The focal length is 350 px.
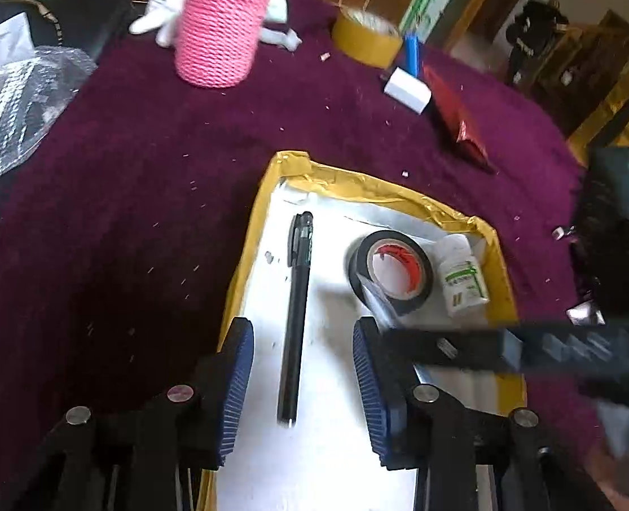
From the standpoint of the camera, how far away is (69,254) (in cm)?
17.8

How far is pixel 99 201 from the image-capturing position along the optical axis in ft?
0.66

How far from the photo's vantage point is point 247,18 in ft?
0.79

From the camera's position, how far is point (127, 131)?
0.24m

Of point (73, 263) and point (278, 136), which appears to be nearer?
point (73, 263)

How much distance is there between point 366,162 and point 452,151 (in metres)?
0.15

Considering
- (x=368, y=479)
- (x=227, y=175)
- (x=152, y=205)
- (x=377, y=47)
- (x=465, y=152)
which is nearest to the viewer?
(x=368, y=479)

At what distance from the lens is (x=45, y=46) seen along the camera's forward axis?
503mm

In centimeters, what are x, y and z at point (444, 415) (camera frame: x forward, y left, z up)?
(7.0, -3.0, -3.7)

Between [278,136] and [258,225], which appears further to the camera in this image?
[278,136]

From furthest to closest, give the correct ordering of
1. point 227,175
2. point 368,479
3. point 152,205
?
1. point 227,175
2. point 152,205
3. point 368,479

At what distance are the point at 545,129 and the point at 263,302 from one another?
753mm

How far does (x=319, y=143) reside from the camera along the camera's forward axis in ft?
1.00

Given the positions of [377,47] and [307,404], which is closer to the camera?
[307,404]

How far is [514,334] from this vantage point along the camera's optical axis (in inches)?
3.99

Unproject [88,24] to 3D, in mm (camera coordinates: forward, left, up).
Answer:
(640, 619, 633)

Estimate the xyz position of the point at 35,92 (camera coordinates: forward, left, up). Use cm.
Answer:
(49.3, 59.2, 34.0)

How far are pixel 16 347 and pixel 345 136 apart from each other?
323 mm

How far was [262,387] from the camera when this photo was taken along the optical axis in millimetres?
179

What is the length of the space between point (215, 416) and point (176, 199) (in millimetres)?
188

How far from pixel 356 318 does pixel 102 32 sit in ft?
3.18

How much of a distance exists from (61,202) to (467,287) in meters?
0.29

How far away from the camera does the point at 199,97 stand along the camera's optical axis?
0.931 ft
